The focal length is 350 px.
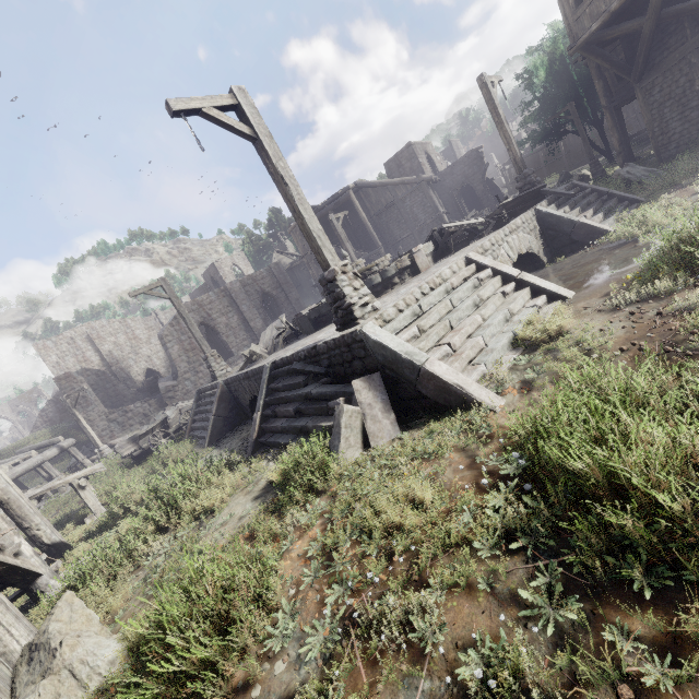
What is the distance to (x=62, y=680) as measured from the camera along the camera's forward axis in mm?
3570

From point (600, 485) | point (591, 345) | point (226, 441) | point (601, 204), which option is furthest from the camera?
point (601, 204)

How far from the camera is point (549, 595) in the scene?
86.1 inches

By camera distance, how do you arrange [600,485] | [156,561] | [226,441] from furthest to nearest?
[226,441] → [156,561] → [600,485]

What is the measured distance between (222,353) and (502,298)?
28.6 meters

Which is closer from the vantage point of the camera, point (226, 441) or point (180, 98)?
point (180, 98)

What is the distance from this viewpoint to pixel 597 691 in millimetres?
1722

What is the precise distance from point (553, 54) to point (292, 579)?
3473 cm

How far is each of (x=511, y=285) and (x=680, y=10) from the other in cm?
1495

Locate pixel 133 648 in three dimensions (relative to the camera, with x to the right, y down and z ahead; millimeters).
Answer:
(-2322, 3215, 3762)

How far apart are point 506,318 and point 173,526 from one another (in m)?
7.32

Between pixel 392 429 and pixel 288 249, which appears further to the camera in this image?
pixel 288 249

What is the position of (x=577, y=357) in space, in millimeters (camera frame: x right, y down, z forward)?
(3128, 113, 4801)

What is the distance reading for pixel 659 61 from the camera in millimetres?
14773

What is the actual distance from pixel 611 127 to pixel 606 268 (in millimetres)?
17047

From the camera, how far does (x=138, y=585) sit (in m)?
5.09

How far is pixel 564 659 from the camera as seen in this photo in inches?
72.3

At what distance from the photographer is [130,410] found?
25984 millimetres

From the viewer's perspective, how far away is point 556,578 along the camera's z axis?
2.24m

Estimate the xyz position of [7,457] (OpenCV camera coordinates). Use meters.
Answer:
(-28.21, 8.86, 28.80)

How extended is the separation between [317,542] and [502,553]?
2078 millimetres

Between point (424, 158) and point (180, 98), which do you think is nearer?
point (180, 98)

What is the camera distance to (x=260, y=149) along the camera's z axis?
6.45m
